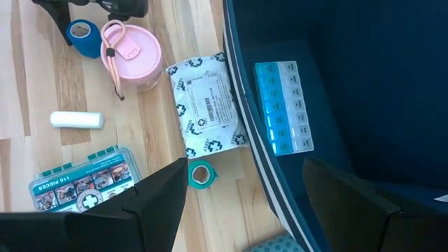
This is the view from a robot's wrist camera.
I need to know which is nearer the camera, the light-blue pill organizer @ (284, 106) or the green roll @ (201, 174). green roll
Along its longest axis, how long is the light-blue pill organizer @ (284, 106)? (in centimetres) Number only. 18.6
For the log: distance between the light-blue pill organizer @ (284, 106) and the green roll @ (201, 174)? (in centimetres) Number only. 20.7
